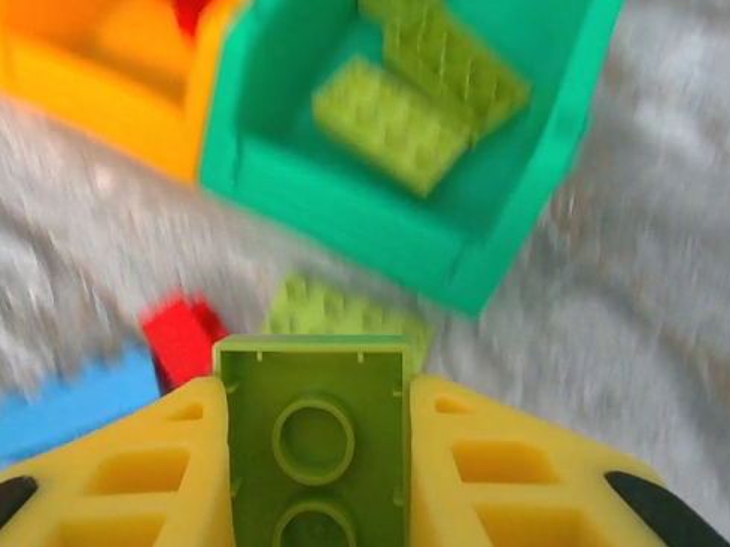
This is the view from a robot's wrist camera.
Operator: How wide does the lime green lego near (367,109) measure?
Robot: 37 millimetres.
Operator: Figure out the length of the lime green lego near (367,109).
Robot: 64 millimetres.
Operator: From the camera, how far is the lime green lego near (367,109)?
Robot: 251 millimetres.
